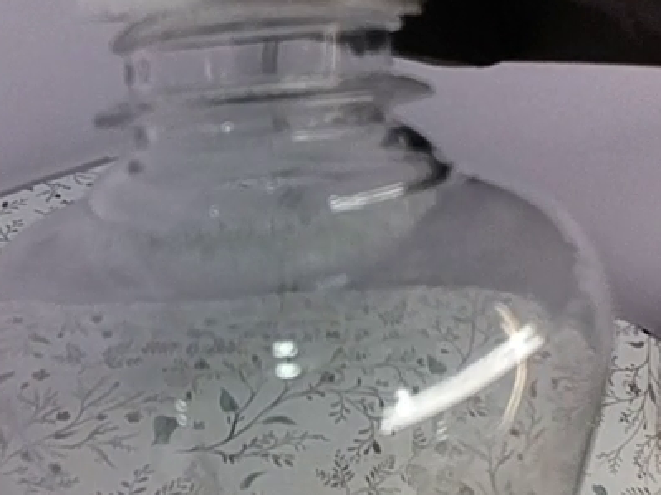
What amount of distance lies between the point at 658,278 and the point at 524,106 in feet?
0.869

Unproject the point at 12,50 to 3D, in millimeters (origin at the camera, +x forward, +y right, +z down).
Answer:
(514, -339, -212)

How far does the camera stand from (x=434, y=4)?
0.355ft

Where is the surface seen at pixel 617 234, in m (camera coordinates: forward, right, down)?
(0.618, 0.343, -0.016)

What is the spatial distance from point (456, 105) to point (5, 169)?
550mm

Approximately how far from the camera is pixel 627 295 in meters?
0.636

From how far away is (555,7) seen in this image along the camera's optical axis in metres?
0.099

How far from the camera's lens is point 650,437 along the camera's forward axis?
44.1cm

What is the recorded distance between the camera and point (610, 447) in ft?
1.398

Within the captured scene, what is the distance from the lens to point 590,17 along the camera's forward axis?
9.3cm

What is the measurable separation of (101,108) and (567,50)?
25.68 inches

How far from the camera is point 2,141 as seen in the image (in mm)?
555

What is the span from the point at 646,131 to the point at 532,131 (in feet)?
0.456

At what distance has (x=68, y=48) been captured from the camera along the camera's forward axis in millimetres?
569

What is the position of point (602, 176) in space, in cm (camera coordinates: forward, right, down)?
(60.5, 31.7, -8.3)

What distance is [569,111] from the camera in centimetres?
60.1

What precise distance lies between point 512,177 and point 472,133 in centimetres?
7.5
